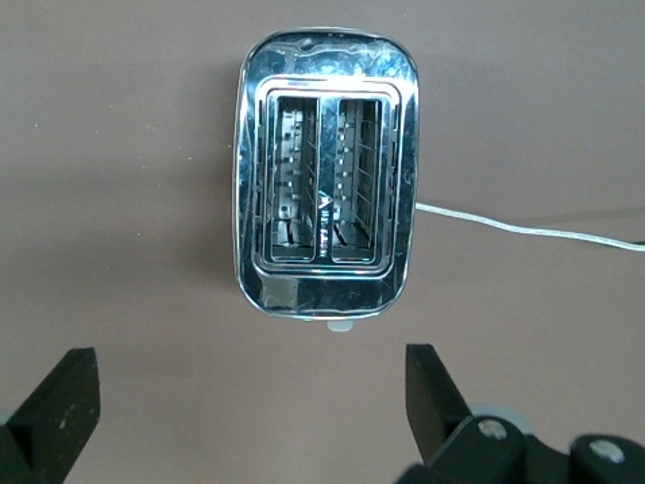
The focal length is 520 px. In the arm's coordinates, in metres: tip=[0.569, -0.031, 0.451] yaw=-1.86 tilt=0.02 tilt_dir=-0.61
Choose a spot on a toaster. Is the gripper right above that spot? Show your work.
Toaster: at (324, 177)
Where the gripper would land: (268, 204)
Gap right in the image ~ 0.048 m
Gap up in the image ~ 0.022 m
Image right, in the arm's axes = (cos(yaw), sin(yaw)) = (cos(-1.86), sin(-1.86)) = (-0.285, -0.958)
Image up, in the arm's axes = (-sin(yaw), cos(yaw)) = (0.958, -0.285)
Move = gap right * image right + gap up * image up = 0.048 * (-0.285, -0.958) + 0.022 * (0.958, -0.285) = (0.007, -0.052) m
New position = tip + move = (0.569, -0.031) + (0.007, -0.052) = (0.576, -0.083) m
Distance to move = sqrt(0.007**2 + (-0.052)**2) = 0.052 m
Lined up (within 0.02 m)? 0.052 >= 0.02, so no
